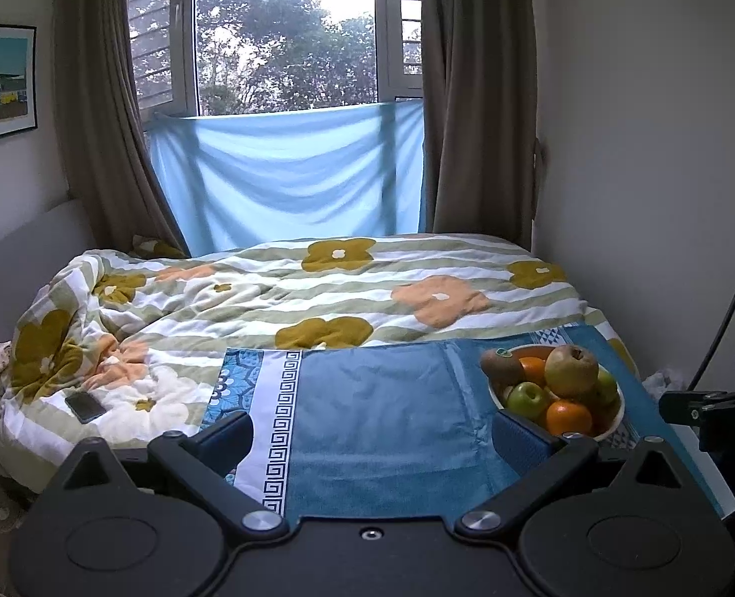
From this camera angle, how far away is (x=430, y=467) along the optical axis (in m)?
0.384

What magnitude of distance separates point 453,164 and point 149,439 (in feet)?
4.941

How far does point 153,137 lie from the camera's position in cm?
145.9

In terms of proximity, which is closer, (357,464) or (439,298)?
(357,464)

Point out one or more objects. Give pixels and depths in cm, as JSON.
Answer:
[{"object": "cloth", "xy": [378, 398], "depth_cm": 48.9}, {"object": "phone", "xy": [85, 406], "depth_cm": 70.0}, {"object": "bowl", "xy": [615, 423], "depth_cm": 36.9}]

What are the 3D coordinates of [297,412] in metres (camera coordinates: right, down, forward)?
(-0.093, 0.150, 0.469)

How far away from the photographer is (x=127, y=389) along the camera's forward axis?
780 millimetres

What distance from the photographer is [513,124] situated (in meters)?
1.453

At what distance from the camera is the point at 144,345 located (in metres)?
0.951

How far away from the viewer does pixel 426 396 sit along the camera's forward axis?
0.488 m

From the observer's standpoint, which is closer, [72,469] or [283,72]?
[72,469]

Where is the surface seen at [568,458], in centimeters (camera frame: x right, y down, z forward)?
(5.1, 4.0, 7.8)

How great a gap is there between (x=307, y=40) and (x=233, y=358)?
1.520m

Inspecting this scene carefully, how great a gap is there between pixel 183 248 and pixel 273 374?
1.442m

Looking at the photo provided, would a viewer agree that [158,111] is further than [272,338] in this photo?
Yes

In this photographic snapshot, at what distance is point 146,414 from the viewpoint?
699 millimetres

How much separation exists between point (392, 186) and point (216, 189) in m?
0.850

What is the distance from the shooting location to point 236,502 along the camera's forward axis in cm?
6.4
